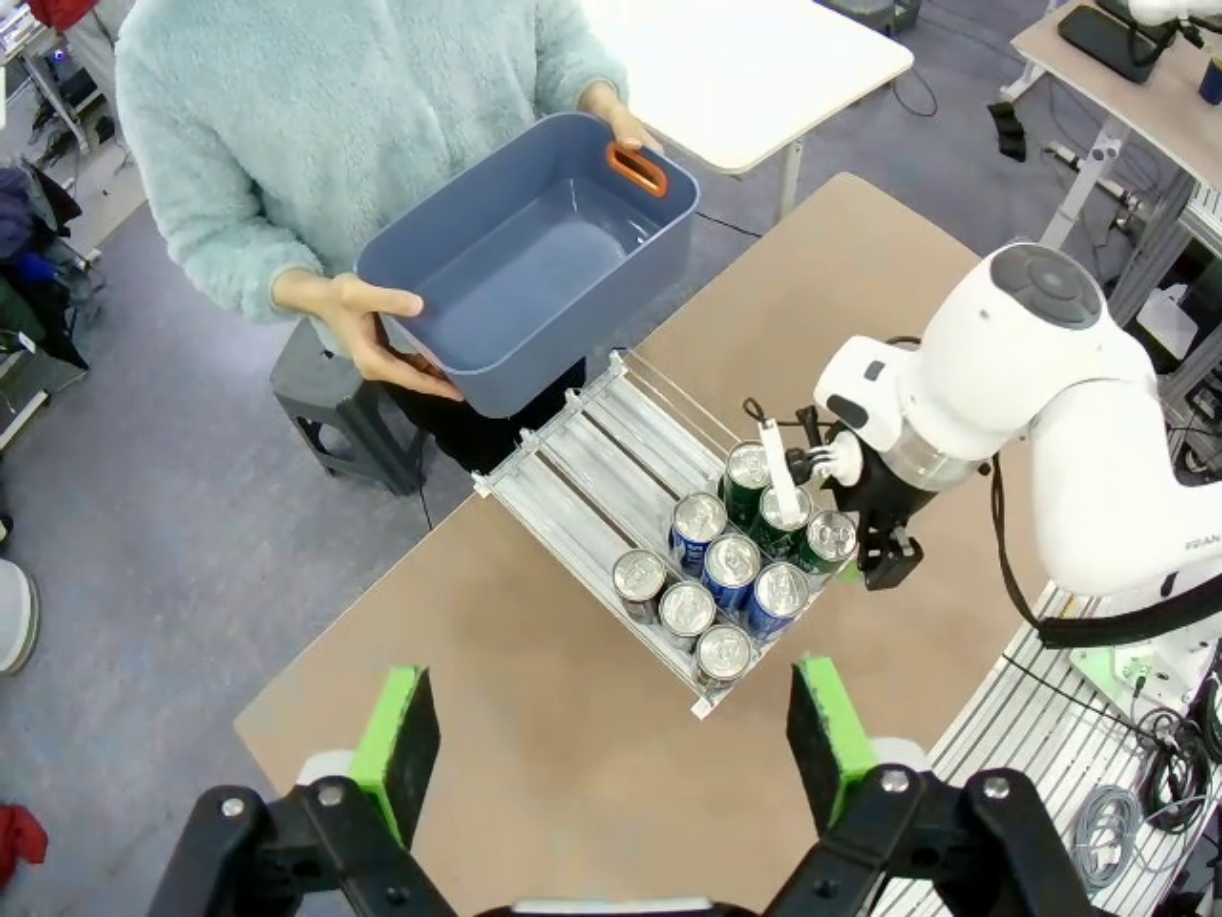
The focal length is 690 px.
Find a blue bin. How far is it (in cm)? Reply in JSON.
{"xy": [558, 237], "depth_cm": 69.9}
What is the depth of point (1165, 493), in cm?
28.5
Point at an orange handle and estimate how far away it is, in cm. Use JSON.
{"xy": [631, 163], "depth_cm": 64.9}
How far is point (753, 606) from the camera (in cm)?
62.6
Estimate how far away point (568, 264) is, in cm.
68.5
